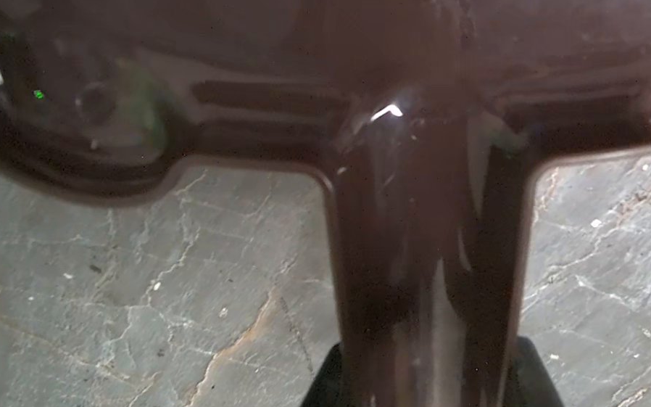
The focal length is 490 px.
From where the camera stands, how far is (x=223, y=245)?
139 millimetres

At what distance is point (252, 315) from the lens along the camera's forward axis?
156 millimetres

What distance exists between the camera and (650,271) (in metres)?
0.13

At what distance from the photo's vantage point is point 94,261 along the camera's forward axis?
0.487 ft

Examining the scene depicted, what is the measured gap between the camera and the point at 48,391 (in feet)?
0.62

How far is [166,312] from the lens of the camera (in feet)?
0.52

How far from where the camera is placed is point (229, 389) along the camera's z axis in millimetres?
179

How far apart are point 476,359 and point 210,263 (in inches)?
3.15

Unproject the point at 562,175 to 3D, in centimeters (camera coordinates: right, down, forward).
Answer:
(5.7, -0.6, 11.0)

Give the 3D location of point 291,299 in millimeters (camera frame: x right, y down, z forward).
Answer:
(-8, 24, 149)

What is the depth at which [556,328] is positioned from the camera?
0.474 ft

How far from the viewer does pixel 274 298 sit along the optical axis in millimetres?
150

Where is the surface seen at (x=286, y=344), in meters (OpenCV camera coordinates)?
(-0.009, 0.037, 0.162)
